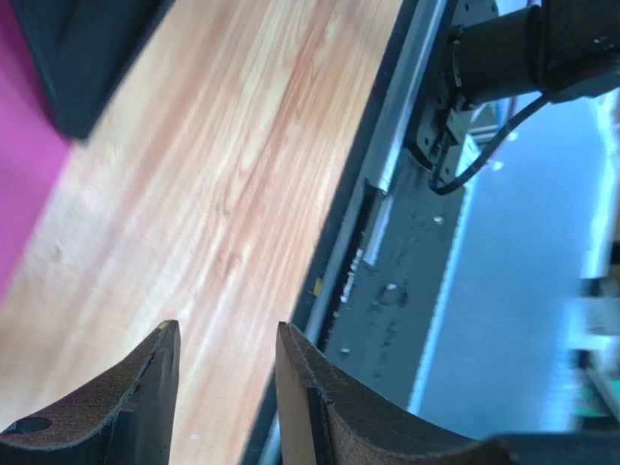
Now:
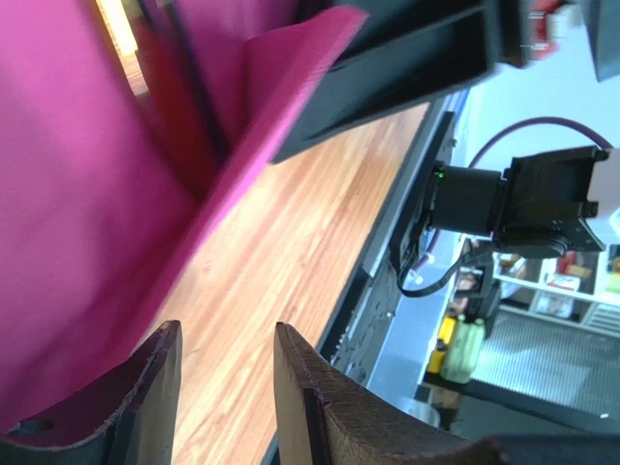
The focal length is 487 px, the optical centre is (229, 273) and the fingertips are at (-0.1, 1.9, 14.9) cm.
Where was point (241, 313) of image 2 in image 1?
[137, 284]
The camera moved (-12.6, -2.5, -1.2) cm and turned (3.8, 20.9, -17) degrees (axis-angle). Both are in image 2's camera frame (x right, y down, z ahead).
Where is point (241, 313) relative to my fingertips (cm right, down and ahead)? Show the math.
Match in image 1: (137, 284)
Lens distortion: small
Without the rotation = (137, 284) rotated by (-3.8, -20.9, 17) degrees = (-72, 260)
Shift in x = -72 - 241 = -313 px
Pixels from centre = -72 - 229 = -301 px
Depth = (focal length * move right - pixels from centre * move ahead) / shift = (487 * (-12.6) - (-301) * (-1.2)) / (-313) = (-6136.2 - 361.2) / (-313) = -6497.4 / (-313) = 20.8 cm
Right of the camera = (x - centre x) * depth / focal length = (241 - 229) * 20.8 / 487 = 0.5 cm
Down from the camera = (y - centre y) * depth / focal length = (313 - 273) * 20.8 / 487 = 1.7 cm
Offset = (right, down, depth) - fingertips = (0.5, 1.7, 20.8) - (-0.1, 1.9, 14.9) = (0.6, -0.2, 5.9) cm
Between the fingers? no
